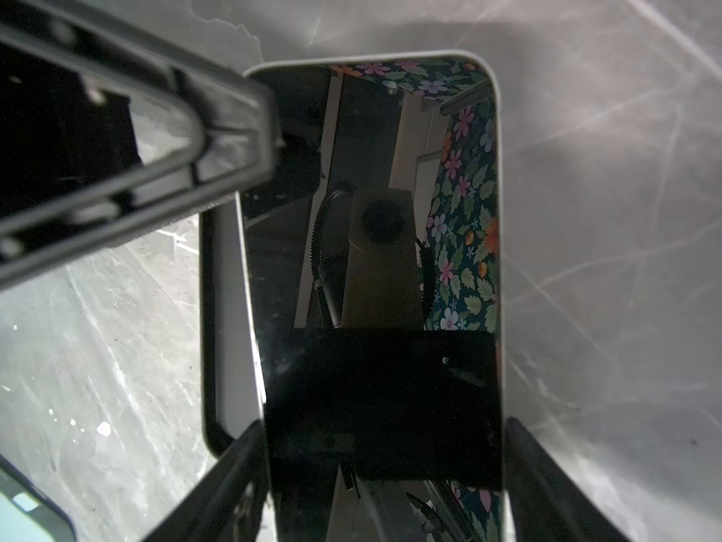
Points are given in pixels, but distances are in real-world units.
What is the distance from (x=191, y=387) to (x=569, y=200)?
0.653ft

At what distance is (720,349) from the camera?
0.273ft

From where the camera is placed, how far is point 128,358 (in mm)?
198

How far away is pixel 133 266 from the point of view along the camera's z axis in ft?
0.62

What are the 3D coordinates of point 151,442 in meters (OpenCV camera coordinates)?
(-0.124, 0.096, 0.194)

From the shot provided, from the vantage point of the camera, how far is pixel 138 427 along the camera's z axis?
19.9 centimetres

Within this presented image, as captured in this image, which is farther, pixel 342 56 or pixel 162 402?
pixel 162 402

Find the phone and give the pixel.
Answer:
(379, 281)

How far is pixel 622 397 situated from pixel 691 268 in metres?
0.04

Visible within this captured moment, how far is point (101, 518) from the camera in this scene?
222 millimetres

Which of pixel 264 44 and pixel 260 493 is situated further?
pixel 264 44

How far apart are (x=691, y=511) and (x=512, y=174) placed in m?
0.11

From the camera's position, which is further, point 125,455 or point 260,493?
point 125,455

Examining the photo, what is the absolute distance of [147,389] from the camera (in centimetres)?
19.2

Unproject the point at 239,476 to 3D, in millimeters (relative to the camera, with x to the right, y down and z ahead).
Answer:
(-29, 47, 78)

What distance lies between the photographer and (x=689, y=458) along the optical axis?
0.09 m

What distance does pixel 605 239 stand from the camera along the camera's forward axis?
92 millimetres
